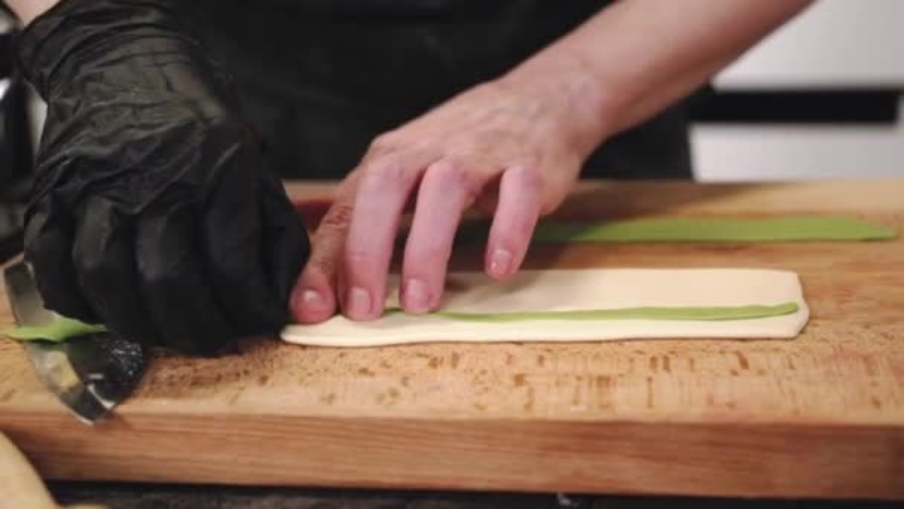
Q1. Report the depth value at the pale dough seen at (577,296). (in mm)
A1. about 734 millimeters

